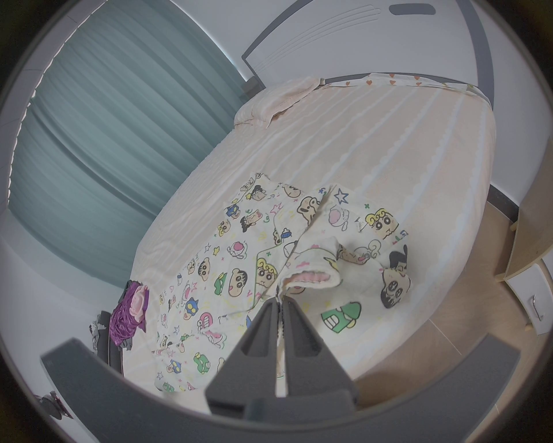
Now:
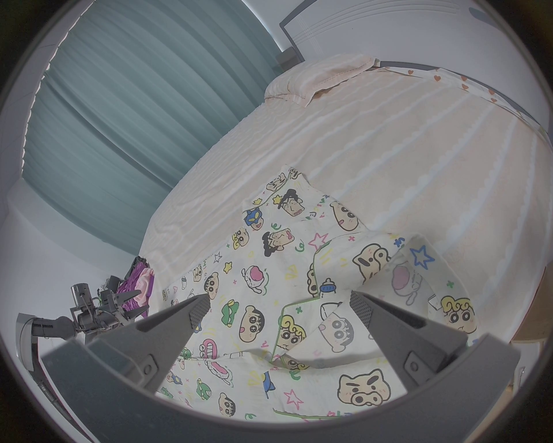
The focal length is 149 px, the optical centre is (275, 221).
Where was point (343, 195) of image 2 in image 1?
[292, 181]
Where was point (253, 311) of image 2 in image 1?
[238, 272]
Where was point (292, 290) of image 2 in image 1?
[263, 246]
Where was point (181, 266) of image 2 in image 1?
[175, 269]
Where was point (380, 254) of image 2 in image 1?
[313, 202]
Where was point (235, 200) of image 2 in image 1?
[217, 205]
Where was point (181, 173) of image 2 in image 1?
[163, 201]
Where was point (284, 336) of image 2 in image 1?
[260, 273]
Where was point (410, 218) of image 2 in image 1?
[335, 180]
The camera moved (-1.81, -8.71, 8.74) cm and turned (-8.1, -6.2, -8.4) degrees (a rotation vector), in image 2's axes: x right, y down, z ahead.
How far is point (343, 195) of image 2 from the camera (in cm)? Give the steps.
Match in image 1: (292, 181)
Lens distortion: small
Without the rotation = (292, 181) rotated by (8.1, 6.2, 8.4) degrees = (318, 161)
Disparity in y = 161 - 195 = -34 px
Pixels from centre = 161 - 221 = -60 px
Depth = (focal length × move down - pixels from centre × move ahead) / disparity = (149 × (-8.71) - (-60) × 8.74) / (-34) = (-1297.79 - (-524.4)) / (-34) = -773.39 / (-34) = 22.7 cm
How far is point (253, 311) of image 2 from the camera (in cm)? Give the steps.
Match in image 1: (238, 272)
Lens distortion: too large to triangulate
Depth by eye ≈ 20.4 cm
